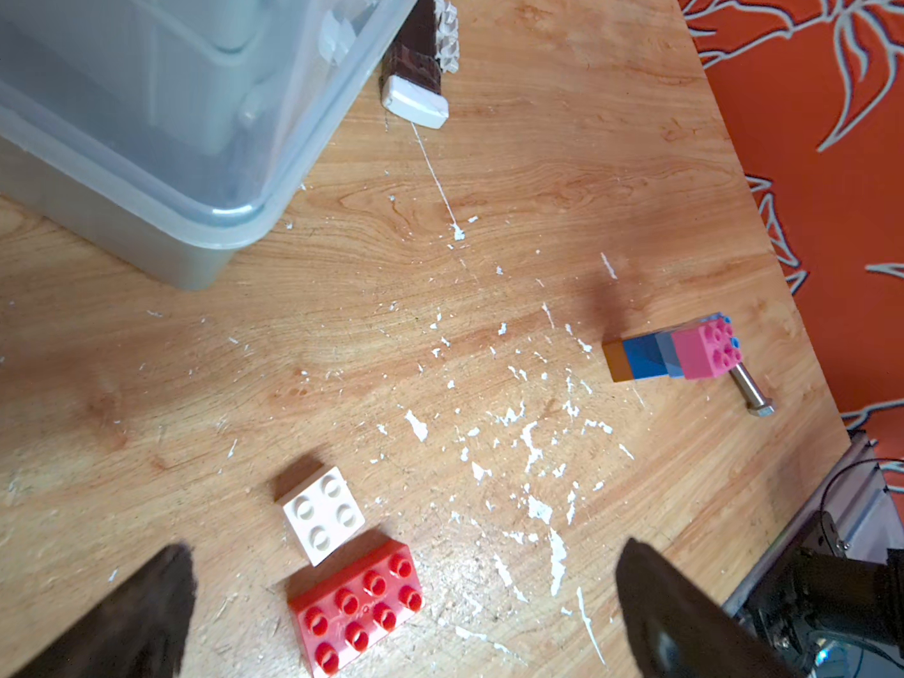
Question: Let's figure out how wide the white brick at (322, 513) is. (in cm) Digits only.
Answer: 3.3

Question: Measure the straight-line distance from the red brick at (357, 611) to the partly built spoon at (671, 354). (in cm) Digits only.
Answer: 26.0

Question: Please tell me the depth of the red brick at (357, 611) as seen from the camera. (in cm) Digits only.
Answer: 21.2

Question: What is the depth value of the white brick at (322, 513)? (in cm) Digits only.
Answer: 21.6

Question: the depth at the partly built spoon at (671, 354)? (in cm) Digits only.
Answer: 30.7

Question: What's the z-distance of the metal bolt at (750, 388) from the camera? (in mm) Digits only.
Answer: 459

